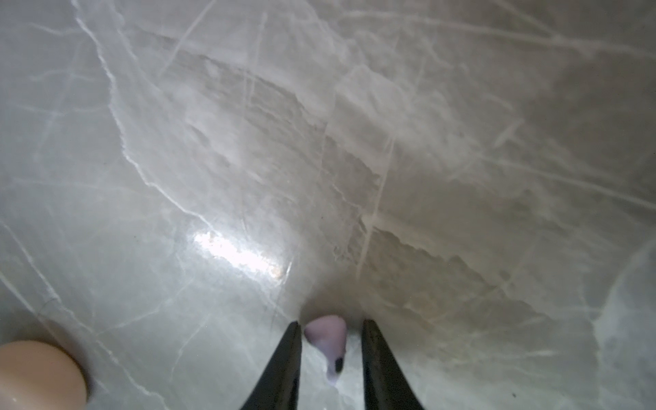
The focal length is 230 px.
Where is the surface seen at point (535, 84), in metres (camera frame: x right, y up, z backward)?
(0.067, 0.036, -0.074)

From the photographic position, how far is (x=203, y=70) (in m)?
0.080

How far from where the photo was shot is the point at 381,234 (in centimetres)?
8.8

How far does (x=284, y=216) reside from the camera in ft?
0.293

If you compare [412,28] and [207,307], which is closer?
[412,28]

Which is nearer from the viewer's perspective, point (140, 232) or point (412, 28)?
point (412, 28)

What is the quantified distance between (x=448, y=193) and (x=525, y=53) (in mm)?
46

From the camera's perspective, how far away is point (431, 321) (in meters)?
0.094

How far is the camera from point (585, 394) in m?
0.096

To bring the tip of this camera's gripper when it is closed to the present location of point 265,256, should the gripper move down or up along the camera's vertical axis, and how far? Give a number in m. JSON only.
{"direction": "up", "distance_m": 0.031}

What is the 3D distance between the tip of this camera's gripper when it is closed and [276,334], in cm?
2.4

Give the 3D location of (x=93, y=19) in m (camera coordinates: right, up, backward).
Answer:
(-0.080, 0.059, -0.079)

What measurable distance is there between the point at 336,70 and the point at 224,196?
5.9 centimetres

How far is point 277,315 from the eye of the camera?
0.324ft

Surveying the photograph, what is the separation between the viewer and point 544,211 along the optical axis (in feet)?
0.269

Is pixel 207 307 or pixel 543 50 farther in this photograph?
pixel 207 307

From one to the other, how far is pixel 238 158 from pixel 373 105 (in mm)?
52

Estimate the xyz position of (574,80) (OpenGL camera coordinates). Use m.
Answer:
(0.079, 0.037, -0.073)

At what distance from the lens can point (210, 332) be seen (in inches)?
4.07

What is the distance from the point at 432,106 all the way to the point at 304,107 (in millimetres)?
43

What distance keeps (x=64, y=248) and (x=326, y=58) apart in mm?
132

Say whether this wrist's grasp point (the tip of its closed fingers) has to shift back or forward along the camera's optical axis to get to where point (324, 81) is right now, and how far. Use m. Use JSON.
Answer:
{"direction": "back", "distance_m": 0.017}

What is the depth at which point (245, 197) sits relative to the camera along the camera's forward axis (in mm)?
89

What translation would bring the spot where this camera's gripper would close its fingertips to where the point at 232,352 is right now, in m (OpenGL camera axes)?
(-0.043, -0.012, -0.010)
